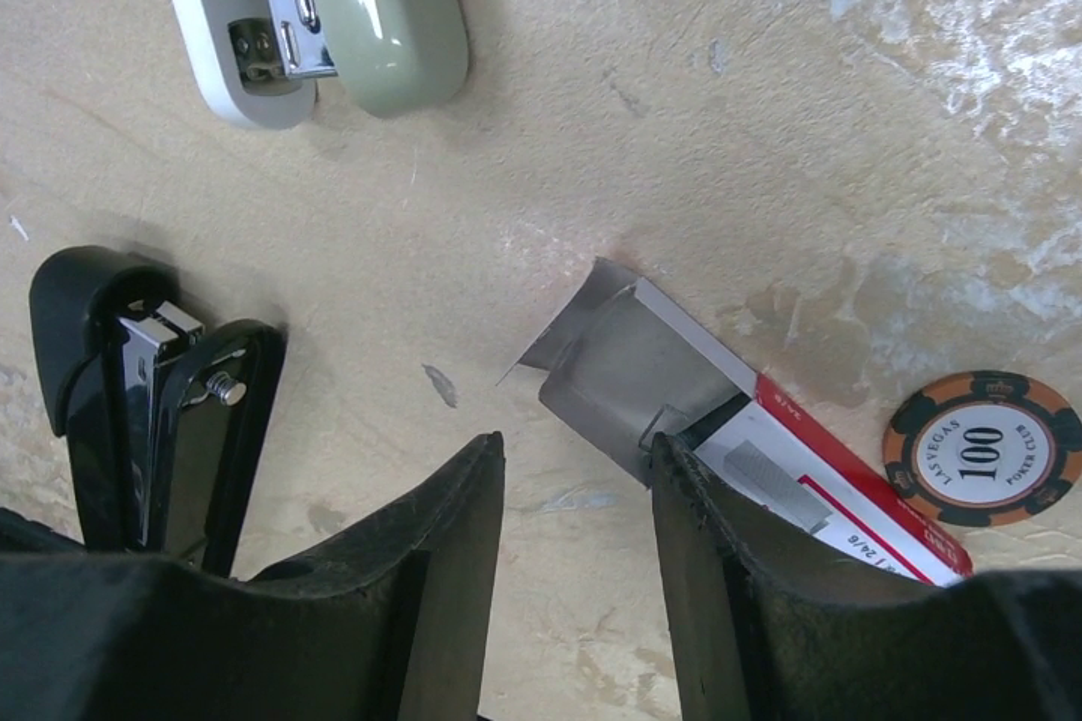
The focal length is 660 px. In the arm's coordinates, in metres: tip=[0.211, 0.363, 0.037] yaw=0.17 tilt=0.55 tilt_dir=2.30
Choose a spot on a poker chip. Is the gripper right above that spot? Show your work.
Poker chip: at (986, 434)
Where the gripper would land: (595, 448)
Error right in the picture ≈ 0.088 m
Error up in the picture ≈ 0.013 m
Picture right, in the arm's axes = (cos(yaw), sin(yaw)) = (cos(0.17), sin(0.17)) = (0.986, 0.169)
Picture up, in the arm's axes = (-sin(yaw), cos(yaw)) = (-0.169, 0.986)
Move = error right · picture right + error up · picture up = 0.088 · (0.986, 0.169) + 0.013 · (-0.169, 0.986) = (0.085, 0.028) m
New position = tip + move = (0.211, 0.363) + (0.085, 0.028) = (0.296, 0.391) m
Length of the move = √(0.085² + 0.028²) = 0.089 m
Lined up (within 0.02 m)? 0.089 ≥ 0.02, so no
